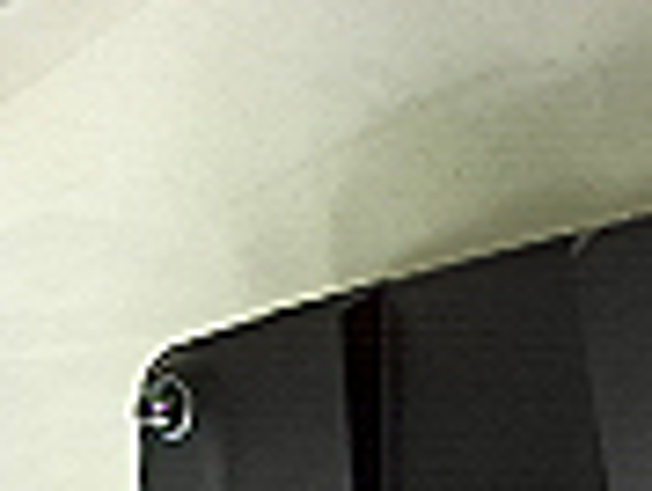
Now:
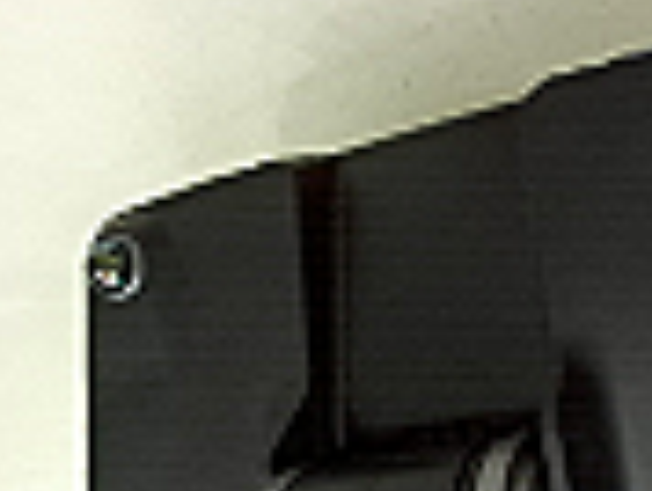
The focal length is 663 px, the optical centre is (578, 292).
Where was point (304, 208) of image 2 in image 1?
[348, 348]
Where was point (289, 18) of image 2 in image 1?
[342, 106]
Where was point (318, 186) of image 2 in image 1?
[363, 325]
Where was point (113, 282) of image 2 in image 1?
[164, 422]
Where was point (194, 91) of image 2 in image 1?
[251, 180]
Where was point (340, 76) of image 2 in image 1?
[392, 165]
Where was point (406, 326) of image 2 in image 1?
[455, 481]
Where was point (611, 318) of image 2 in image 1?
out of view
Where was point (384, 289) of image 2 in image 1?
[432, 437]
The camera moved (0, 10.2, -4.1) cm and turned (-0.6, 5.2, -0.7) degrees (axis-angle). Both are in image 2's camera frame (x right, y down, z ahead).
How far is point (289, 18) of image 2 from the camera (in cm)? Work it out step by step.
Same point in image 1: (342, 106)
Lens distortion: small
Corrected for the turn = (342, 106) rotated by (0.6, -5.2, 0.7) degrees = (273, 88)
Disparity in y = 88 - 18 = 70 px
Pixels from centre = 88 - 292 = -204 px
Depth = (focal length · move down - pixels from centre · move ahead) / disparity = (663 · 10.2 - (-204) · (-4.1)) / 70 = (6762.6 - 836.4) / 70 = 5926.2 / 70 = 84.7 cm
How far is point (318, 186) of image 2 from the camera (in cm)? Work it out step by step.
Same point in image 1: (363, 325)
Lens distortion: small
Corrected for the turn = (363, 325) rotated by (0.6, -5.2, 0.7) degrees = (294, 316)
Disparity in y = 316 - 186 = 130 px
Pixels from centre = 316 - 292 = 24 px
Depth = (focal length · move down - pixels from centre · move ahead) / disparity = (663 · 10.2 - 24 · (-4.1)) / 130 = (6762.6 - (-98.4)) / 130 = 6861 / 130 = 52.8 cm
